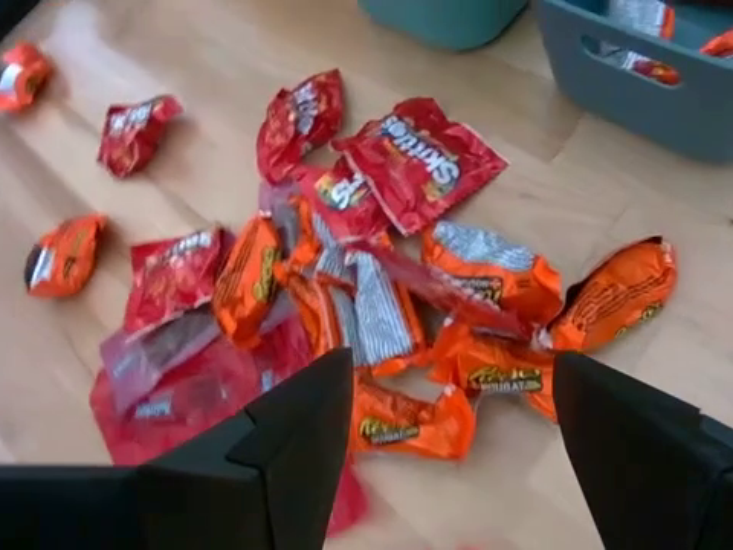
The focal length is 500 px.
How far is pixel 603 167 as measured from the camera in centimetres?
24.7

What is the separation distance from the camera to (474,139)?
0.278 meters

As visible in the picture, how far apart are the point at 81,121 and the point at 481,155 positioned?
34.7 cm

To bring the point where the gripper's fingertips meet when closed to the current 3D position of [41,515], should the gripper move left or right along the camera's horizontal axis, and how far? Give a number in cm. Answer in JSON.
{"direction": "left", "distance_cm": 4.3}

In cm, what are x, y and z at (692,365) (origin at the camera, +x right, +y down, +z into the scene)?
(14.0, 3.9, 19.9)

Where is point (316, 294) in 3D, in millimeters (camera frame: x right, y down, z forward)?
(-25, 10, 254)

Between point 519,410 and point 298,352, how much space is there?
11.7 cm

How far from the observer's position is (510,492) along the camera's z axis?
0.685 feet

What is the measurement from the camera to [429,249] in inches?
9.68

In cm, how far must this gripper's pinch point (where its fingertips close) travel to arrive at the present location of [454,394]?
10.9

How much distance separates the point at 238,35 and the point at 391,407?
32.2cm

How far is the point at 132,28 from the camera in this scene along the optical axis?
45.8 cm

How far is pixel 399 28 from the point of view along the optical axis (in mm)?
322

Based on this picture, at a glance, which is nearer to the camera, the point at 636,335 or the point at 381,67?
the point at 636,335

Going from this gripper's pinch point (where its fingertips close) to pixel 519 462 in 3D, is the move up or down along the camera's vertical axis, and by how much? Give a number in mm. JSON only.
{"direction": "down", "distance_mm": 64}

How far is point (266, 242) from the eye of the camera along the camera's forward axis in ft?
0.934

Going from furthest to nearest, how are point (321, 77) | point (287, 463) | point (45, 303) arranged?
point (45, 303)
point (321, 77)
point (287, 463)

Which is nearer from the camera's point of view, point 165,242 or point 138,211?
point 165,242

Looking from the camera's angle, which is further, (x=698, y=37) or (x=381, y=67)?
(x=381, y=67)

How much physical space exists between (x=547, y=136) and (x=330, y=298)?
0.148 meters

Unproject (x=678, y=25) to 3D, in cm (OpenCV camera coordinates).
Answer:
(17.0, -13.6, 25.4)

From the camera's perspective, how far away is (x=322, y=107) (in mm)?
317

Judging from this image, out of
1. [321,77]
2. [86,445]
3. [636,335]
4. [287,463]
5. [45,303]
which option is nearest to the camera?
[287,463]

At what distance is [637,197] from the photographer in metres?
0.234

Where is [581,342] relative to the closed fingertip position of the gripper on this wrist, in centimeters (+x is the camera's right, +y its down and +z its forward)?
(6.7, 0.9, 8.5)

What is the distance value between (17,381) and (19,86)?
0.862ft

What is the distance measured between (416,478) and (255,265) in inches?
5.55
